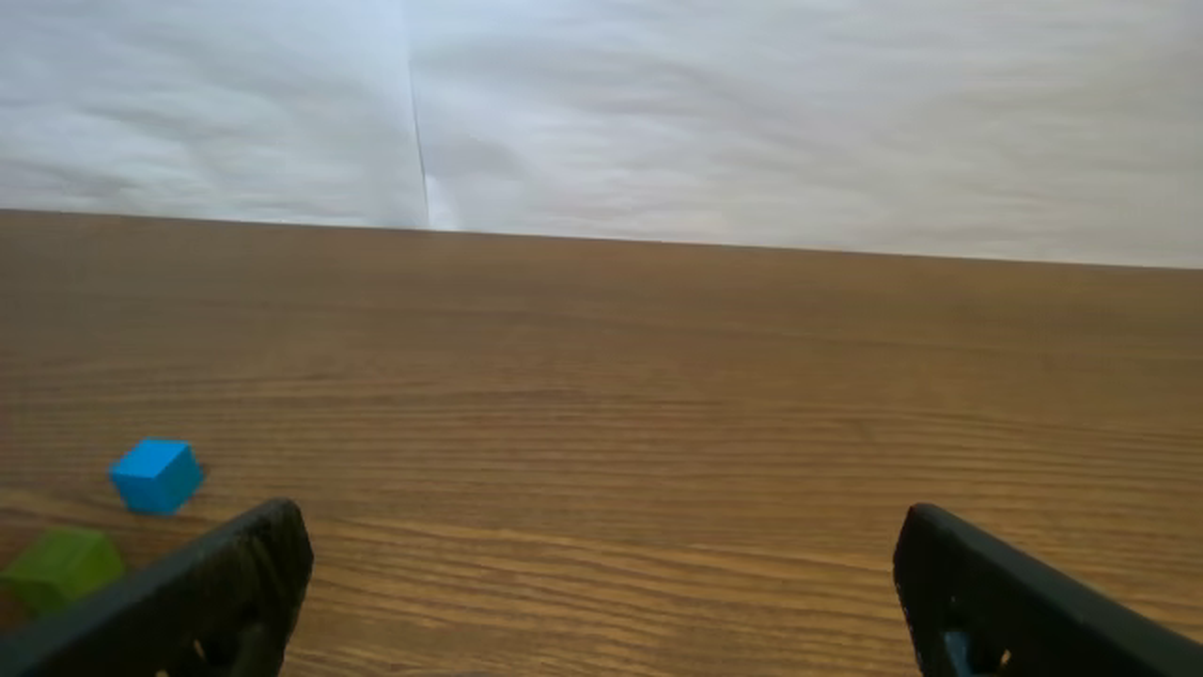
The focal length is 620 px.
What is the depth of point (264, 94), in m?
0.59
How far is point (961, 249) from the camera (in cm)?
60.8
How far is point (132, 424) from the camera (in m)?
0.38
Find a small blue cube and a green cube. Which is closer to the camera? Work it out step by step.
Small blue cube: pixel (156, 476), depth ~ 30.9 cm
Green cube: pixel (68, 565), depth ~ 26.1 cm
Compare the depths: 26.1 < 30.9
Answer: green cube
